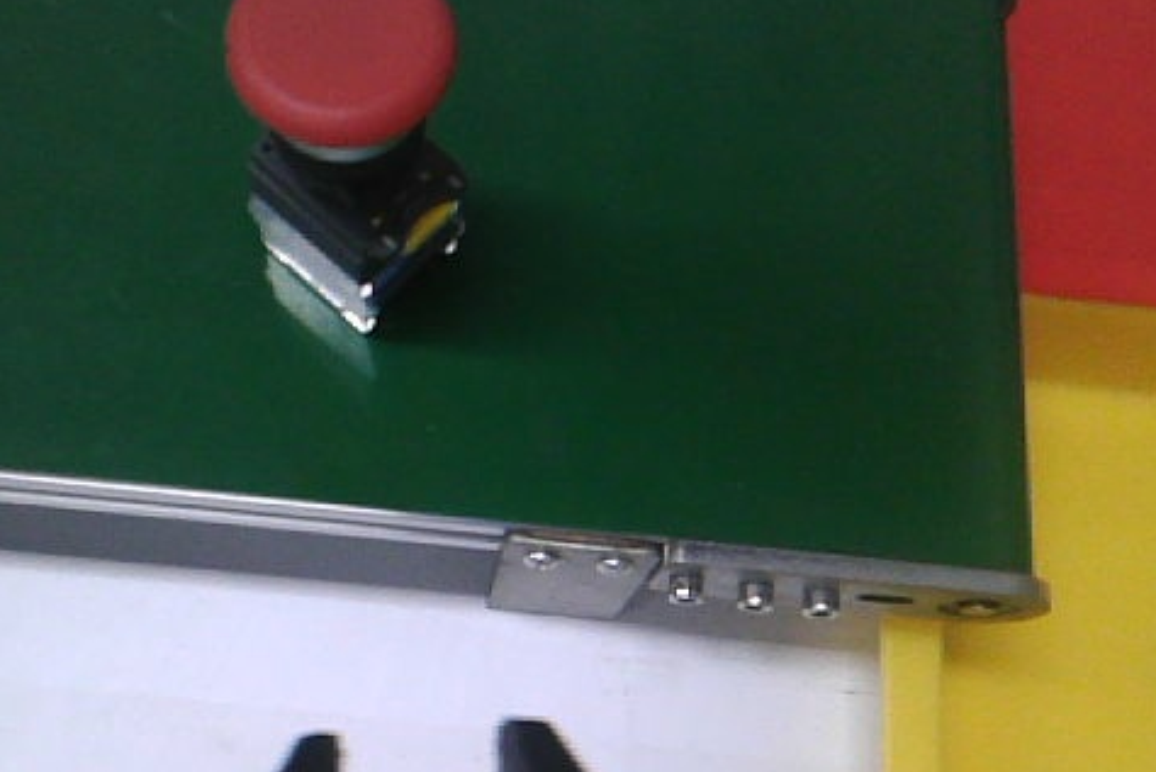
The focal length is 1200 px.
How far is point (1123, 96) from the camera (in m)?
0.361
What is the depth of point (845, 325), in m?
0.263
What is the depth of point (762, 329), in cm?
26.3
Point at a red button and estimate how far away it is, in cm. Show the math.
Pixel: (341, 40)
Edge pixels: (227, 43), (453, 43)
Span in pixels = 453 - 227 = 226 px
True span ≈ 3.6 cm
Depth = focal length · true span / span in pixels = 1200 · 3.6 / 226 = 19.1 cm
